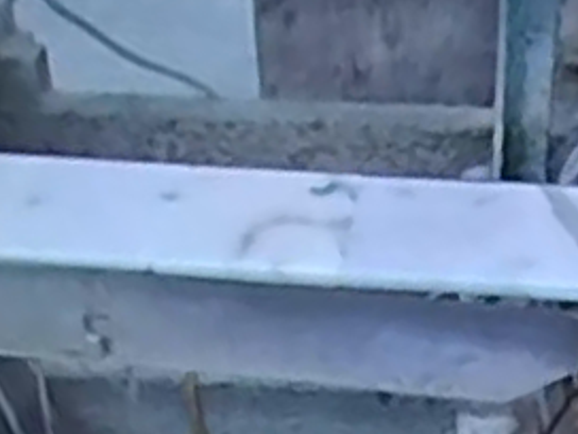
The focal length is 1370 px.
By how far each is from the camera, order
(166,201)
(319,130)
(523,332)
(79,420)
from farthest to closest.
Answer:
(319,130)
(79,420)
(166,201)
(523,332)

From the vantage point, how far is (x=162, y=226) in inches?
30.02

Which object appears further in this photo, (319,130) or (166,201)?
(319,130)

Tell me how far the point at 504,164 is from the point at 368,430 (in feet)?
1.057

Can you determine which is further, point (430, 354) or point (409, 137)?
point (409, 137)

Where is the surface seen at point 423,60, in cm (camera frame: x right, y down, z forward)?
(16.1, -18.7, 163.6)

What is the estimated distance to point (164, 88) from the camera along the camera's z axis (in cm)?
145.6

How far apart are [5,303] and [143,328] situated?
0.252ft

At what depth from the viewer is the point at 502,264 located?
0.731 m

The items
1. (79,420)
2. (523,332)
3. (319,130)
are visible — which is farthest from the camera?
(319,130)

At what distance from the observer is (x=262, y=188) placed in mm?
789

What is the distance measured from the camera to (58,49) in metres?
1.418

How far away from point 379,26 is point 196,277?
0.925 metres

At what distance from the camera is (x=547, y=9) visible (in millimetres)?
1226

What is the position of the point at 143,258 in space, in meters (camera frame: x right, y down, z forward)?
(-0.077, 0.022, 0.739)

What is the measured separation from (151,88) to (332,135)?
0.648 ft

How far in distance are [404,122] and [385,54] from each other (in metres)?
0.217

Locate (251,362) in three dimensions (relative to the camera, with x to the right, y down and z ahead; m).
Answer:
(-0.020, 0.079, 0.749)

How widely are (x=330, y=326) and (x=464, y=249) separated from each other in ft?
0.276

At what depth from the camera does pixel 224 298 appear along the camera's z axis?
734 mm

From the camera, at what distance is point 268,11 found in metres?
1.582

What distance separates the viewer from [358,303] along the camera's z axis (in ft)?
2.392

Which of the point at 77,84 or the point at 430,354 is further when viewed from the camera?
the point at 77,84
